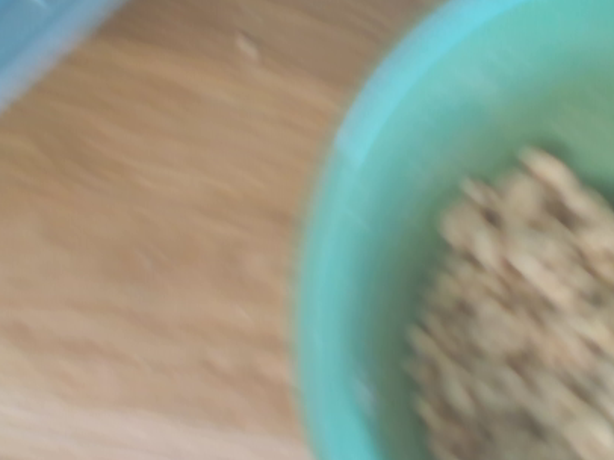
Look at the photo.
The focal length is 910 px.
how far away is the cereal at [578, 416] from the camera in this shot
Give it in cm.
24.7 cm
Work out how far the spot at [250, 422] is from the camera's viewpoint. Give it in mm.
241 mm
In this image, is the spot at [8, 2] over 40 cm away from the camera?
No
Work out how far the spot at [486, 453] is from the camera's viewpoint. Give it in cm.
24.5 cm
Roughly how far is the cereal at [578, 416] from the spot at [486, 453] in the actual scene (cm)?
2.7 cm
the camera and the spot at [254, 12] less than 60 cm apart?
Yes
